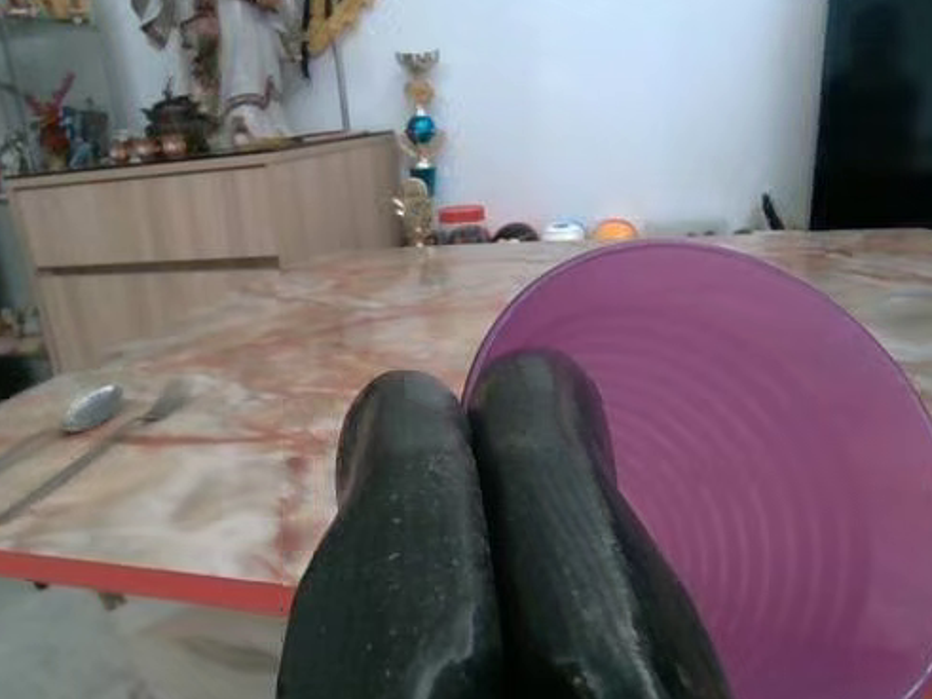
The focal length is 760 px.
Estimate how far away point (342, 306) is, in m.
0.867
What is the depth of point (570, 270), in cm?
12.3
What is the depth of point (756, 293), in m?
0.126
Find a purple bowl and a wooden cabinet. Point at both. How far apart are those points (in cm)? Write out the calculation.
Purple bowl: pixel (746, 485), depth ≈ 13.8 cm
Wooden cabinet: pixel (207, 225), depth ≈ 129.4 cm
Gap in the image plane ≈ 48.2 cm
Depth gap = 129.4 - 13.8 = 115.6 cm
Distance = √(gap in the image plane² + depth gap²) = √(48.2² + 115.6²) = 125.2 cm
